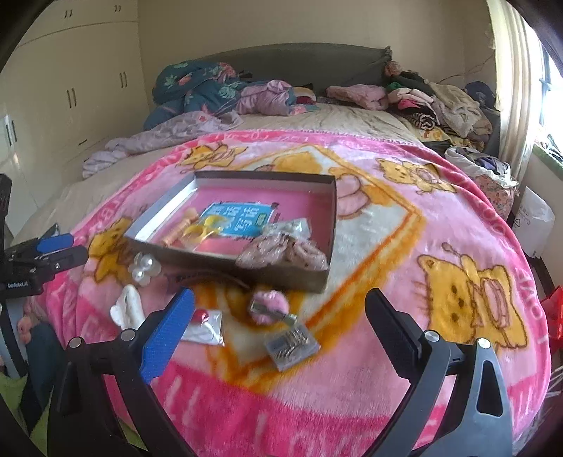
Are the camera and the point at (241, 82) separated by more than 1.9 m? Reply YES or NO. NO
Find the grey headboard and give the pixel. (292, 58)
